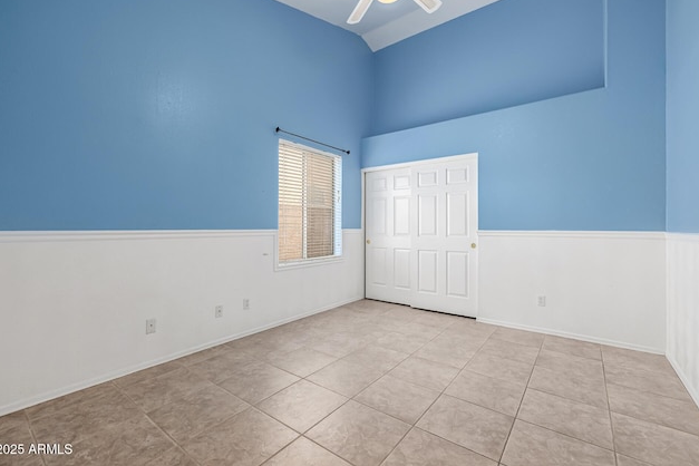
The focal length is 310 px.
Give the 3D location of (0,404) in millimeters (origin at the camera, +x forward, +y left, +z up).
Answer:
(1964, 2232, -1095)

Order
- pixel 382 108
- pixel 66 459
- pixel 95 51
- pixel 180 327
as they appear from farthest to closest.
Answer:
pixel 382 108 → pixel 180 327 → pixel 95 51 → pixel 66 459

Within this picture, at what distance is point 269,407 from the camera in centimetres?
202

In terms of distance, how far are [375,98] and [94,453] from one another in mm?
5277

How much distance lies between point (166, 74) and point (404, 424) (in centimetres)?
335

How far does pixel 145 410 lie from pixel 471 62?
5128mm

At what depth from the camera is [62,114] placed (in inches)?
86.7

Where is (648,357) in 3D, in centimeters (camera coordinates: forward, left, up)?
(282, -276, -115)

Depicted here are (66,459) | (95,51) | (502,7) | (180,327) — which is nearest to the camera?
(66,459)

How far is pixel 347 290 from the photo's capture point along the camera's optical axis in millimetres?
4709

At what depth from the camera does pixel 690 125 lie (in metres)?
2.22

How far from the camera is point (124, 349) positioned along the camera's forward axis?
2488 mm

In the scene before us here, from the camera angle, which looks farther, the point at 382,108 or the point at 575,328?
the point at 382,108

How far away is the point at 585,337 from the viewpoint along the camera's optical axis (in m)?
3.22

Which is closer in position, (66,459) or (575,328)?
(66,459)

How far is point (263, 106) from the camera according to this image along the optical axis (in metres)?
3.51

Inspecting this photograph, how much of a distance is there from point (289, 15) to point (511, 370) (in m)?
4.57

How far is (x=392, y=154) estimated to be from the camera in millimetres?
4629

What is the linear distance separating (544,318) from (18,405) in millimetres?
4611

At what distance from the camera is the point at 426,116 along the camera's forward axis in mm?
4600

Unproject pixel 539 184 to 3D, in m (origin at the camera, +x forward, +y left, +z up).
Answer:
(3.47, -2.15, 0.55)

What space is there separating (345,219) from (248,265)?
1.76 m

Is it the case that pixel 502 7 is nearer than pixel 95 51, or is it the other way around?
pixel 95 51
